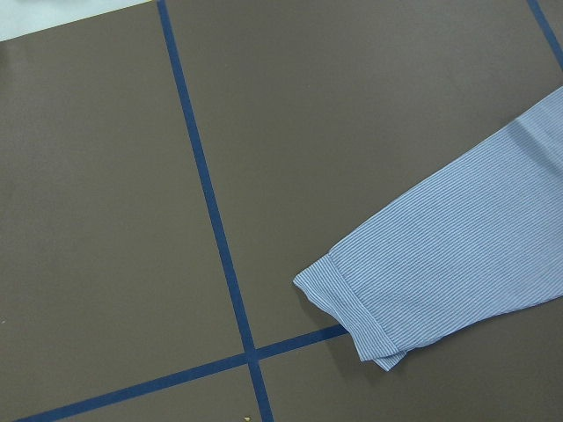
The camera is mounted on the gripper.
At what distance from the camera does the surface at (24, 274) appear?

~39.6 cm

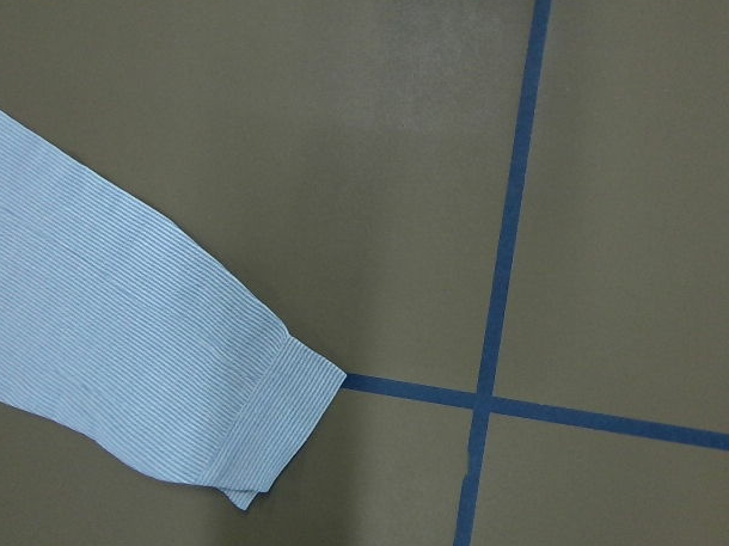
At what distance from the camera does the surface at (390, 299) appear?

~34.2 cm

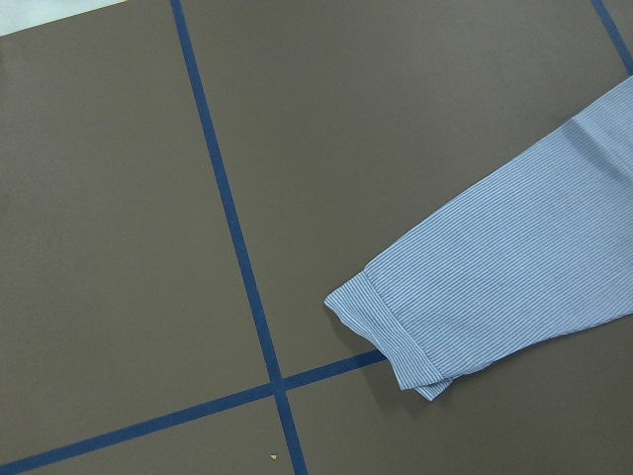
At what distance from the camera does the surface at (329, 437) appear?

~36.8 cm

